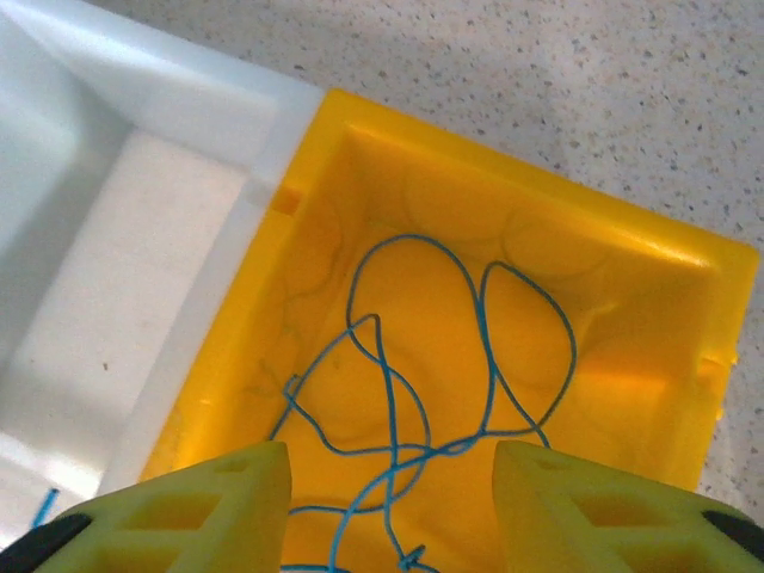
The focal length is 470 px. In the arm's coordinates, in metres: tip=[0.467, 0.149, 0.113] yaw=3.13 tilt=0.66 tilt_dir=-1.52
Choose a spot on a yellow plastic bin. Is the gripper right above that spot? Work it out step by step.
Yellow plastic bin: pixel (651, 289)
Where the gripper would land: (401, 426)
Gap right in the picture ≈ 0.080 m
Gap up in the picture ≈ 0.044 m
Picture right, in the arm's axes = (cos(yaw), sin(yaw)) = (cos(3.13), sin(3.13)) = (-1.000, 0.012)
Picture up, in the arm's axes = (-sin(yaw), cos(yaw)) = (-0.012, -1.000)
Move = gap right × picture right + gap up × picture up = 0.080 × (-1.000, 0.012) + 0.044 × (-0.012, -1.000) = (-0.081, -0.043) m
New position = tip + move = (0.467, 0.149) + (-0.081, -0.043) = (0.386, 0.106) m
Length of the move = √((-0.081)² + (-0.043)²) = 0.092 m
Lined up (within 0.02 m)? 0.092 ≥ 0.02, so no
